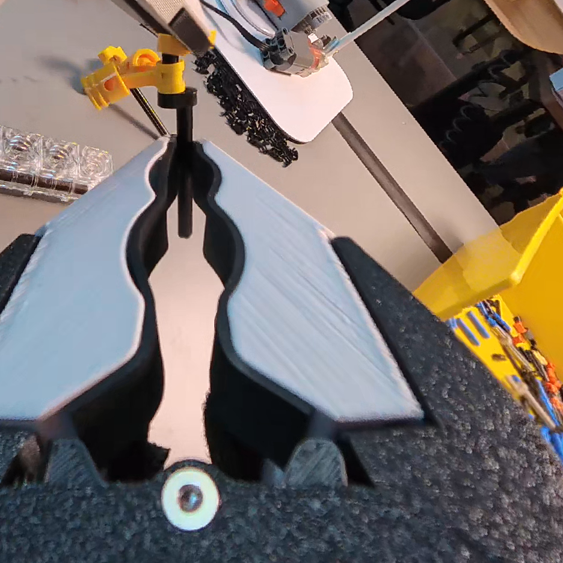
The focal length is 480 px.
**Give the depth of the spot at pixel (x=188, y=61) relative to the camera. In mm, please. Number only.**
295

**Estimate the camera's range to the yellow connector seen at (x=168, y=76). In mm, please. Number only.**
113

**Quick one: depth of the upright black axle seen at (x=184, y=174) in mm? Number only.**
128

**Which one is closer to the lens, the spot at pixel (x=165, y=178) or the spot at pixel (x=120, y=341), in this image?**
spot at pixel (x=120, y=341)

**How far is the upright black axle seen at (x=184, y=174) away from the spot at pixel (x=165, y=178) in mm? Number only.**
18

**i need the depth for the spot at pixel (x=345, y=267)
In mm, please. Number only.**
93

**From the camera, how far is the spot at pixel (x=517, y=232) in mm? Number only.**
356

